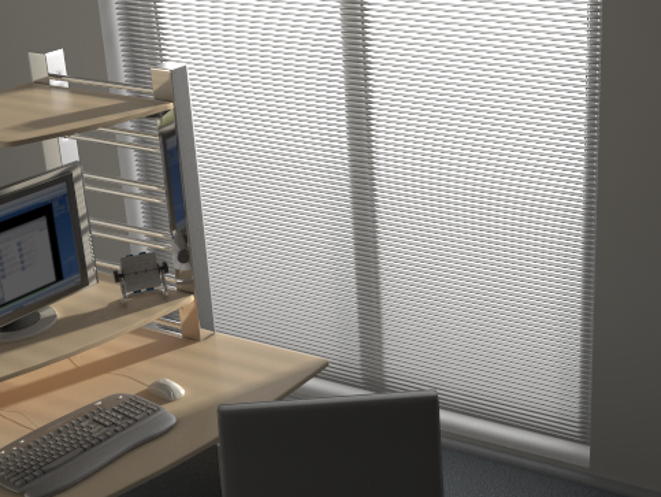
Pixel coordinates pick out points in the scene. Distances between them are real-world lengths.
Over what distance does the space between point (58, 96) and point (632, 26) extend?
1.67 metres

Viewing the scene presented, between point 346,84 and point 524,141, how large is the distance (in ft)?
2.26

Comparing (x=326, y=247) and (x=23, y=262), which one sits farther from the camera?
(x=326, y=247)

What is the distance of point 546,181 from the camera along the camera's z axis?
393 cm

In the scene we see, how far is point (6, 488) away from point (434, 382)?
1857 mm

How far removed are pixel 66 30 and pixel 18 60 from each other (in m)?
0.32

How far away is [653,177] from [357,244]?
47.8 inches

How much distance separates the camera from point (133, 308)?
3583 mm

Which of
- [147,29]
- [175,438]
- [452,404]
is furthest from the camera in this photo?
[147,29]

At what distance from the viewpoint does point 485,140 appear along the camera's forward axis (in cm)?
399

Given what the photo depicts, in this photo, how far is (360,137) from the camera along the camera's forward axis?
4.28 meters

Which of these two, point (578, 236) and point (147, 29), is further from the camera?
point (147, 29)

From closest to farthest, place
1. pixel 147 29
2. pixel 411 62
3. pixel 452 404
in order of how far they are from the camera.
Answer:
pixel 411 62 → pixel 452 404 → pixel 147 29

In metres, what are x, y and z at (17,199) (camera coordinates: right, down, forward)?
(-0.83, -0.13, 3.36)

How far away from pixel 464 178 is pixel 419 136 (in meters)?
0.22

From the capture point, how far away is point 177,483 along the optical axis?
364cm

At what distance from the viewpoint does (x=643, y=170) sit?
364cm

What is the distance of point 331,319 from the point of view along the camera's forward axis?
4644mm

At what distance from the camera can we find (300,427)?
105 inches

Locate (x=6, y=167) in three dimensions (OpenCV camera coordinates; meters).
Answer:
(-1.35, -0.34, 5.25)

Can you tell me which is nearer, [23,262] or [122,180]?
[23,262]

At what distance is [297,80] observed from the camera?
171 inches

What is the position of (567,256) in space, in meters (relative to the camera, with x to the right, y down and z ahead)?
(0.78, 0.03, 3.96)
